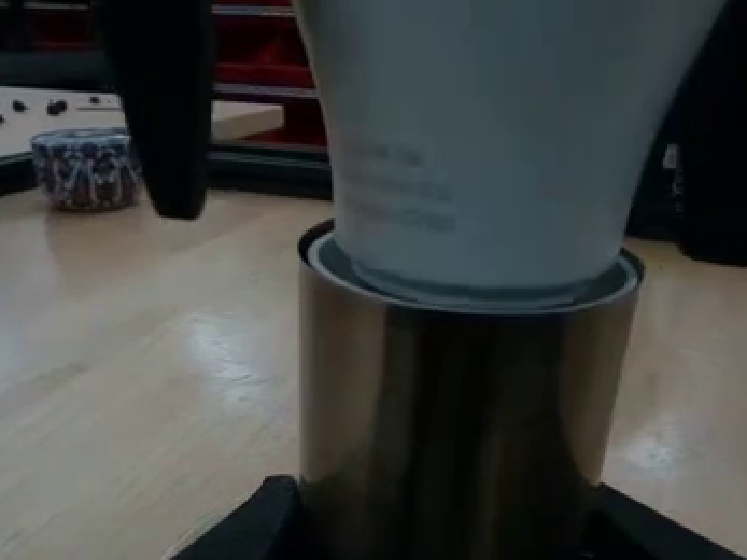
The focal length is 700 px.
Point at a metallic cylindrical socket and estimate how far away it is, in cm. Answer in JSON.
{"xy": [459, 399], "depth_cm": 7.4}
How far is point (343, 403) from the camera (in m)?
0.08
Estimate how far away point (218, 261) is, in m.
0.32
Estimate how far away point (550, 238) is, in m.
0.07
